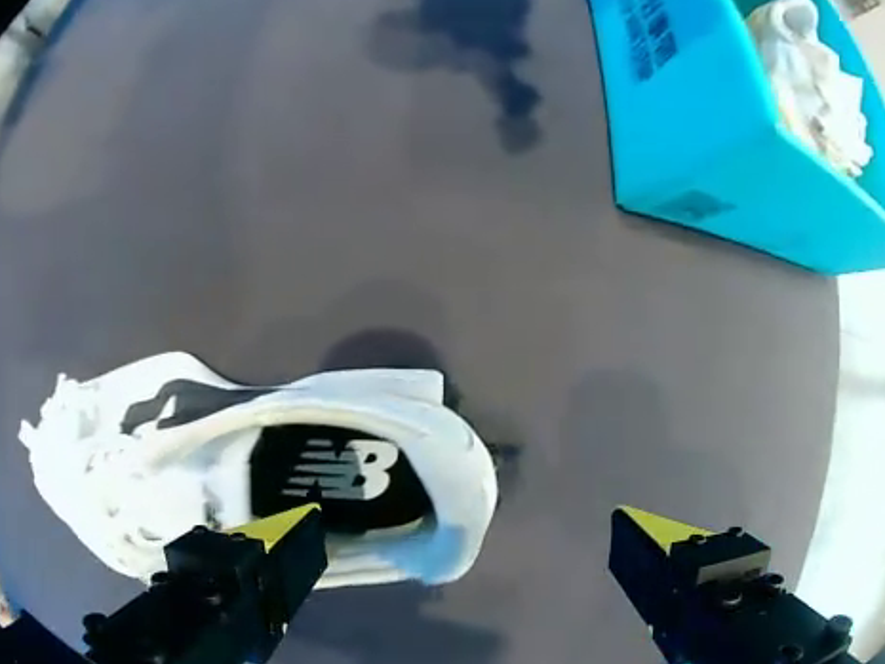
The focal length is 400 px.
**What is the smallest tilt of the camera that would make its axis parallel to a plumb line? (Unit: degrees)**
8

